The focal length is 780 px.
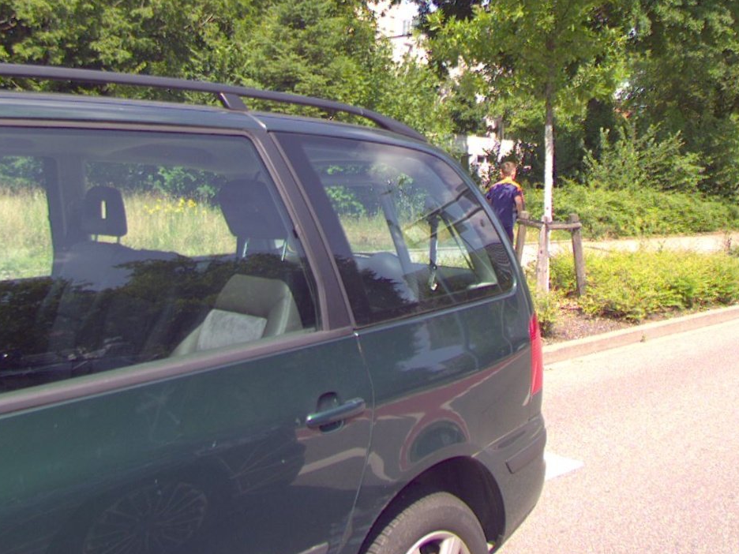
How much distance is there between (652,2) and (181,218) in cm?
2511

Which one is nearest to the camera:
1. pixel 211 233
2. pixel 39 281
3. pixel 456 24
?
pixel 211 233

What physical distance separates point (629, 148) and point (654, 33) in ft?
20.7

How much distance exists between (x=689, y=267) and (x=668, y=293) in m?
0.73

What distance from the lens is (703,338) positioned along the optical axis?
8.75 meters

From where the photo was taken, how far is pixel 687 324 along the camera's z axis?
942cm

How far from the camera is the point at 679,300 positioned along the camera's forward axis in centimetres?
995

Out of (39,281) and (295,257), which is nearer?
(39,281)

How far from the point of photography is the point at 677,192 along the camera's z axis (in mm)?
24591

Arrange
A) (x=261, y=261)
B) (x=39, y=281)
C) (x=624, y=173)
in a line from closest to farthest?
(x=39, y=281)
(x=261, y=261)
(x=624, y=173)

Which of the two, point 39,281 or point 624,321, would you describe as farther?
point 624,321

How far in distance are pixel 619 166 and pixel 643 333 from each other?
1544 cm

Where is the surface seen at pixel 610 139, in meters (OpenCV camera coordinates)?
(7.85, -4.41, 26.54)

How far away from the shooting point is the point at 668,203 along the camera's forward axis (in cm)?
2369

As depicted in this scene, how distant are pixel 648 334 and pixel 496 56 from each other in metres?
3.35

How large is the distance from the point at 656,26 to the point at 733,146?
192 inches

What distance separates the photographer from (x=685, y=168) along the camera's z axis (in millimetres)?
25307

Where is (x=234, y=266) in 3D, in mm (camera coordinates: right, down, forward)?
(-622, -48, 3532)

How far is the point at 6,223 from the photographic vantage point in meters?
1.56

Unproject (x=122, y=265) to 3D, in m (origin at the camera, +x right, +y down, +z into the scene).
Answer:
(-1.06, -0.04, 3.27)

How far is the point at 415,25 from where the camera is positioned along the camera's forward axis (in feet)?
29.7

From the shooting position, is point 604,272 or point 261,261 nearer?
point 261,261

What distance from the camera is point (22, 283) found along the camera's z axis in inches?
119
